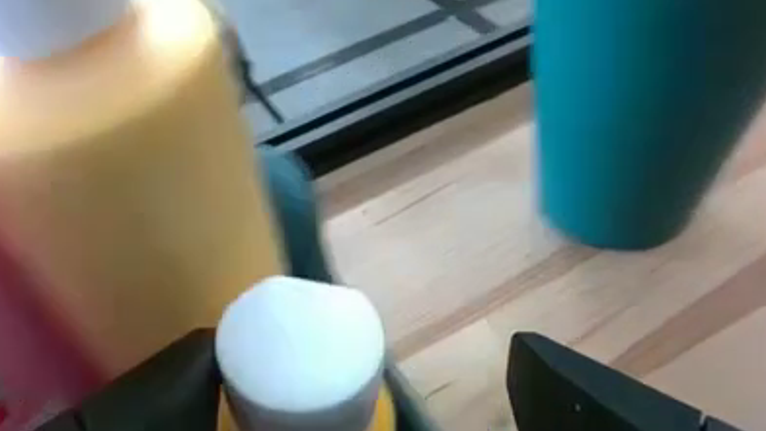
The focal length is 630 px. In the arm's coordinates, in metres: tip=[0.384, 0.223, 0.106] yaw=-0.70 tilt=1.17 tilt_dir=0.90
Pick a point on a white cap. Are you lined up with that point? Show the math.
White cap: at (303, 338)
Going straight down, the gripper lands at: (362, 366)
Offset right in the picture ≈ -0.009 m
Offset up in the picture ≈ -0.005 m, after correcting for the viewing angle (in raw pixels, the point is above the landing spot)
Picture right, in the arm's axes = (cos(yaw), sin(yaw)) = (cos(-0.70), sin(-0.70)) = (0.765, -0.644)
Picture up, in the arm's axes = (-sin(yaw), cos(yaw)) = (0.644, 0.765)
Move = offset right × picture right + offset up × picture up = -0.009 × (0.765, -0.644) + (-0.005) × (0.644, 0.765) = (-0.010, 0.002) m
New position = tip + move = (0.384, 0.223) + (-0.010, 0.002) = (0.374, 0.225) m
Distance to move = √((-0.010)² + 0.002²) = 0.010 m
Lined up (within 0.02 m)? 0.010 < 0.02, so yes
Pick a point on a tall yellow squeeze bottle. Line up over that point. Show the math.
Tall yellow squeeze bottle: at (80, 131)
Going straight down, the gripper lands at: (362, 366)
Offset right in the picture ≈ -0.036 m
Offset up in the picture ≈ 0.005 m
Picture right, in the arm's axes = (cos(yaw), sin(yaw)) = (cos(-0.70), sin(-0.70)) = (0.765, -0.644)
Picture up, in the arm's axes = (-sin(yaw), cos(yaw)) = (0.644, 0.765)
Move = offset right × picture right + offset up × picture up = -0.036 × (0.765, -0.644) + 0.005 × (0.644, 0.765) = (-0.024, 0.027) m
New position = tip + move = (0.384, 0.223) + (-0.024, 0.027) = (0.360, 0.250) m
Distance to move = √((-0.024)² + 0.027²) = 0.036 m
Lined up before moving (within 0.02 m)? 0.036 ≥ 0.02, so no
